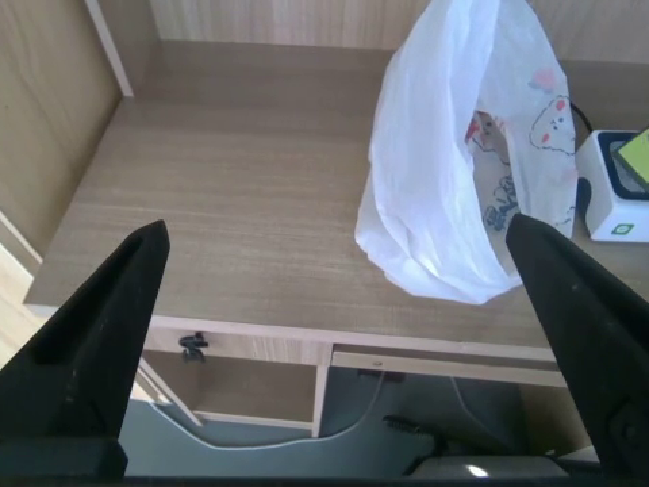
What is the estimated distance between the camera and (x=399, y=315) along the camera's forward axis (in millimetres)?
430

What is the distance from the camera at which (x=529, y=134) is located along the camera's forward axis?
0.525 meters

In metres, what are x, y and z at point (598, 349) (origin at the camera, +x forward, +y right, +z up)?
(0.093, 0.055, -0.022)

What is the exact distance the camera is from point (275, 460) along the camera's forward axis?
0.975 metres

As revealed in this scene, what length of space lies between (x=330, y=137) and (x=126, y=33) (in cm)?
29.8

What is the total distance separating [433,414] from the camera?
1055 mm

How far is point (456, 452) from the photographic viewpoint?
3.317ft

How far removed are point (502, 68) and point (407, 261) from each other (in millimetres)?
277

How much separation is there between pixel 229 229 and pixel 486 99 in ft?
1.138

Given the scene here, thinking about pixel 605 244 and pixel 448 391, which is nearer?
pixel 605 244

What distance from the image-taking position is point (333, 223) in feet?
1.607

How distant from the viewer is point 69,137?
51.4 cm

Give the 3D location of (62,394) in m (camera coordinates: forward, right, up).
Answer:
(0.071, -0.044, -0.026)

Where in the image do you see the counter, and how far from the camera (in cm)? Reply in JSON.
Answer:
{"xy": [241, 215], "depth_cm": 48.8}

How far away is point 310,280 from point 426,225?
130mm

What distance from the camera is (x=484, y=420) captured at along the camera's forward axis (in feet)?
3.454

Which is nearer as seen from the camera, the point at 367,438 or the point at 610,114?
the point at 610,114

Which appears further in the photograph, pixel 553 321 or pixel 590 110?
pixel 590 110
